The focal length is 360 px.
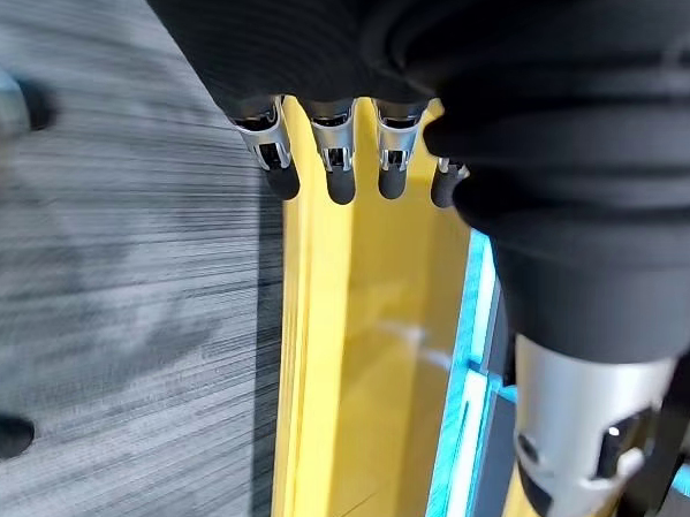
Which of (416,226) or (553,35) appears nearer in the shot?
(553,35)

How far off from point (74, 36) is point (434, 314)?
0.639 m

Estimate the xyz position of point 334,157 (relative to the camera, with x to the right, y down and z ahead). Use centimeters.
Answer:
(-0.4, -4.5, 16.1)

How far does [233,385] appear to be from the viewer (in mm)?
666

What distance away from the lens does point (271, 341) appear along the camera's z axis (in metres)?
0.687

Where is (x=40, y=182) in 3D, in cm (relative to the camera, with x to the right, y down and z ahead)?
(-34.7, -8.6, 43.1)

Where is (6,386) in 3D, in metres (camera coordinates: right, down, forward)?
(-0.430, 0.163, 0.466)

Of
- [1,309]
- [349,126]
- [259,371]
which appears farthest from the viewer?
[259,371]

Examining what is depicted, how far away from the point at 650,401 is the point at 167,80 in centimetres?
55.2

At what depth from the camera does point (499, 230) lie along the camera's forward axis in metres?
0.060

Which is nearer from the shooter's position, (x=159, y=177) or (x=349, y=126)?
(x=349, y=126)

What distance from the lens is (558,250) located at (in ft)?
0.180

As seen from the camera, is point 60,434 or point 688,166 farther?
point 60,434

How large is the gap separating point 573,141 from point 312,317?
0.453 m

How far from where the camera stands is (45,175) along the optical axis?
1.416 ft

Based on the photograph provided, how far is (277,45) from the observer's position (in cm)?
7.4

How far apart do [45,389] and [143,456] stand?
19.6 cm

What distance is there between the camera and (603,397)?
2.57 inches

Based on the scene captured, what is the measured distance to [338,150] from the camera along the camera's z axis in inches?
6.17

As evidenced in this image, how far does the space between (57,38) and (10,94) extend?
7.8 cm

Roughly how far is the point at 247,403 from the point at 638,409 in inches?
28.49

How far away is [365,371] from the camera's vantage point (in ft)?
1.919

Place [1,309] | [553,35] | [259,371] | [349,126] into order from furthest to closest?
[259,371] > [1,309] > [349,126] > [553,35]
